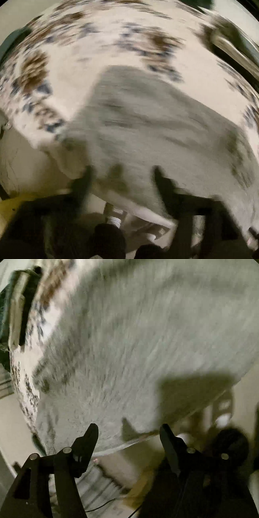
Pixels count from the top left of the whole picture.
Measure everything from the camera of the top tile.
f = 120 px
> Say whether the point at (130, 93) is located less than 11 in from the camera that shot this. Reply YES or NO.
YES
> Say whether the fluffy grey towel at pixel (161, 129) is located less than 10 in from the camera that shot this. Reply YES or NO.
YES
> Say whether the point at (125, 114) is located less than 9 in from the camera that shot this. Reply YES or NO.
YES
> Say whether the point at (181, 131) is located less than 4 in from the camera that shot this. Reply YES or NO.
NO
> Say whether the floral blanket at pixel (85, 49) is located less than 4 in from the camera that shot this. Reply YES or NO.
NO
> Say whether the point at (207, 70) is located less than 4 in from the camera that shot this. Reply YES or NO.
NO
